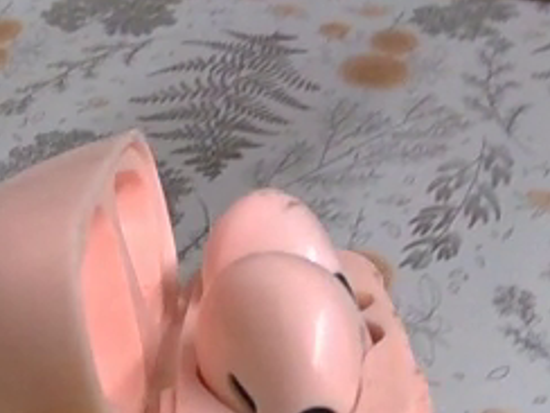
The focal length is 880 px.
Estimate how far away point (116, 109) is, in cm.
47.9
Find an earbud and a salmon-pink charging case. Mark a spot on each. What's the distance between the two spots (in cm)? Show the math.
Earbud: pixel (280, 323), depth ~ 6.2 cm
Salmon-pink charging case: pixel (61, 312), depth ~ 5.7 cm
Gap across the image ~ 1.4 cm
Depth gap = 6.2 - 5.7 = 0.5 cm
Distance = sqrt(gap across the image**2 + depth gap**2) = sqrt(1.4**2 + 0.5**2) = 1.5 cm
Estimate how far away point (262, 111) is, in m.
0.479
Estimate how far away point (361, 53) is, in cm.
53.5
